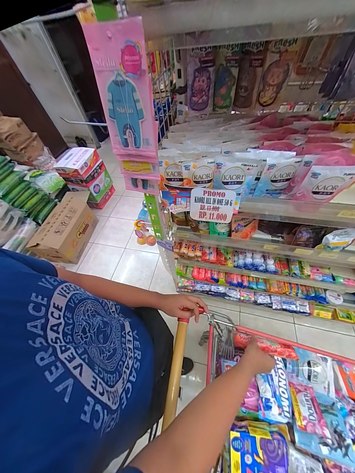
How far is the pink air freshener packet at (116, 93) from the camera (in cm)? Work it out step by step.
Endpoints: (111, 20), (130, 154)
Physical size ≈ 24.2 cm
Apparent size = √((130 - 111)² + (154 - 20)²) = 135 px
Focal length ≈ 160 px
Distance = focal length · physical size / apparent size = 160 · 24.2 / 135 = 28.7 cm
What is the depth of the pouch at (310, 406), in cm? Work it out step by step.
Endpoints: (289, 381), (329, 438)
Physical size ≈ 20.7 cm
Apparent size = √((329 - 289)² + (438 - 381)²) = 70 px
Distance = focal length · physical size / apparent size = 160 · 20.7 / 70 = 47.3 cm
